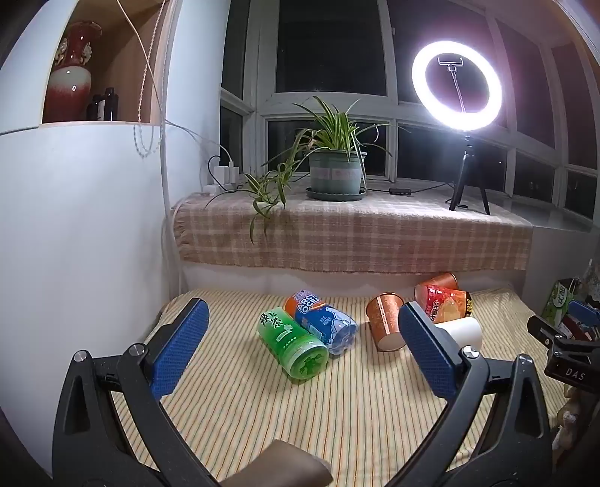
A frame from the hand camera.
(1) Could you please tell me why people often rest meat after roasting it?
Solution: Resting lets the juices settle back into the meat, so less is lost when it is cut.
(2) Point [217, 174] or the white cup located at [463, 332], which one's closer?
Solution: the white cup located at [463, 332]
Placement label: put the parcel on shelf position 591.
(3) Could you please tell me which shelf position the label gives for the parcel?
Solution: Shelf position 591.
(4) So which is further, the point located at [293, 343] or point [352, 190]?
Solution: point [352, 190]
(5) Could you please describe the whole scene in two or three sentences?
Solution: Several bottles, cups and a red packet lie on a striped cloth in front of a black gripper with blue pads. Behind them, a potted plant and a lit ring light on a tripod stand on a windowsill covered with a checked cloth. It is dark outside the windows, and a vase sits in a wall niche on the left.
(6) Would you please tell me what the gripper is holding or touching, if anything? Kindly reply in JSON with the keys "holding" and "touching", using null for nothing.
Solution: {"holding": null, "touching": null}
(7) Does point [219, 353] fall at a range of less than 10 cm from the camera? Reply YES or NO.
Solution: NO
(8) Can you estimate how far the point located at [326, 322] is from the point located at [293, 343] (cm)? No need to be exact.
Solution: 7 cm
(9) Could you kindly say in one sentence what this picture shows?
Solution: The picture shows an open gripper facing a group of bottles, cups and a packet on a striped cloth, with a windowsill behind.
